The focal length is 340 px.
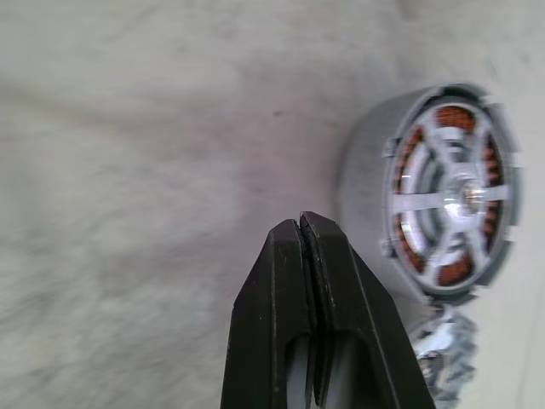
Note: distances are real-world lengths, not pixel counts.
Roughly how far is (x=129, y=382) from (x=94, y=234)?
0.051 m

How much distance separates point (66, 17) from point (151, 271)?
3.11 inches

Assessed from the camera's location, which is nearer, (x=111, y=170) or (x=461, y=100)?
(x=111, y=170)

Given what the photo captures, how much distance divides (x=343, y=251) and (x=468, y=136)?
0.109 m

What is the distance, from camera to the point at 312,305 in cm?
6.6

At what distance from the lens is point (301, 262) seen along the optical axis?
0.071 metres

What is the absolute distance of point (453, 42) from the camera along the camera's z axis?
18.4cm

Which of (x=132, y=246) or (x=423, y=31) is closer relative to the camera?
(x=132, y=246)

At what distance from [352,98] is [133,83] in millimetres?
92

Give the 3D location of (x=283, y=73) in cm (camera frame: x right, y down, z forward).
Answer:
(0.6, -5.1, 13.0)

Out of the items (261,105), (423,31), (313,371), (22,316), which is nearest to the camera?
(313,371)

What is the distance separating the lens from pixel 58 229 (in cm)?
9.6

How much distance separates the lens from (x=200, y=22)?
113mm

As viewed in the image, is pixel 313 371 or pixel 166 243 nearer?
pixel 313 371

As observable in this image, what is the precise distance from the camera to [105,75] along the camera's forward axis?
0.325 feet

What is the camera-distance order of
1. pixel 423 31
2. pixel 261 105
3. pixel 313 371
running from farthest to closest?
pixel 423 31
pixel 261 105
pixel 313 371

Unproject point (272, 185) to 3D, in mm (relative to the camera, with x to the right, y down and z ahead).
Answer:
(1, -7, 131)

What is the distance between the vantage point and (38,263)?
94 millimetres

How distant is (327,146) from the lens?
143 millimetres

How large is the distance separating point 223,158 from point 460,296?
123 mm

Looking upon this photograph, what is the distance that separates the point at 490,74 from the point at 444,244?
13.0 cm

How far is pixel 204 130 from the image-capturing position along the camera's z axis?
116 millimetres

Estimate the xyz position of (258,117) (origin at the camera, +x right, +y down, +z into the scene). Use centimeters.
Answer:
(-0.4, -3.3, 12.6)
